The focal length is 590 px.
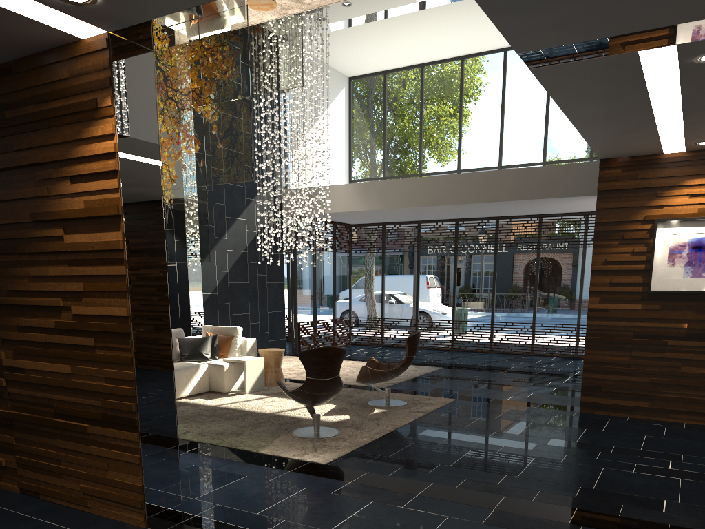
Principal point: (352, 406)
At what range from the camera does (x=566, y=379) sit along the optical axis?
30.5ft

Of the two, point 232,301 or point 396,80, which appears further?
point 396,80

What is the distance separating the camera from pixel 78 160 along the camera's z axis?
3418 mm

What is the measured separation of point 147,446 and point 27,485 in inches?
49.4

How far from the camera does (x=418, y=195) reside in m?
10.5

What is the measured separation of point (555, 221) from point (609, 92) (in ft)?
26.1

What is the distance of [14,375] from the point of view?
13.4 ft

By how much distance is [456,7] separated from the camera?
984cm

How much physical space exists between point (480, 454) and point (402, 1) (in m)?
8.21

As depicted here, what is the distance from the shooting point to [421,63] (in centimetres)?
1235

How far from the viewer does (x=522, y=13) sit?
2.92m

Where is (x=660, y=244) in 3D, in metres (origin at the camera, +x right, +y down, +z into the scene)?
(3.25, -1.72, 6.26)

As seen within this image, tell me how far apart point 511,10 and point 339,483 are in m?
3.13

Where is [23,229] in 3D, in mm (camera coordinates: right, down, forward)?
(-2091, -1128, 3776)

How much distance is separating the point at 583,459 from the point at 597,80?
2.91 metres

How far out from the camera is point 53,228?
3.61m

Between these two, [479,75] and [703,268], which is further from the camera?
[479,75]

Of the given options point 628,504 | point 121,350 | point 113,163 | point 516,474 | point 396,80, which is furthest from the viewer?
point 396,80

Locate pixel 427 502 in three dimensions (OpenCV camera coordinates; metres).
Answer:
(0.53, 0.67, 4.15)

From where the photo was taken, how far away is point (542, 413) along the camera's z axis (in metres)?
6.93

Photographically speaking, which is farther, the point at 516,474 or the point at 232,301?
the point at 232,301

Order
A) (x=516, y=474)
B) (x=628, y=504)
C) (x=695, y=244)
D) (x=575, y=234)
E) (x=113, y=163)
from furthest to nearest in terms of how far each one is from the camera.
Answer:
(x=575, y=234), (x=695, y=244), (x=516, y=474), (x=628, y=504), (x=113, y=163)

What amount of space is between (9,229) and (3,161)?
41 cm
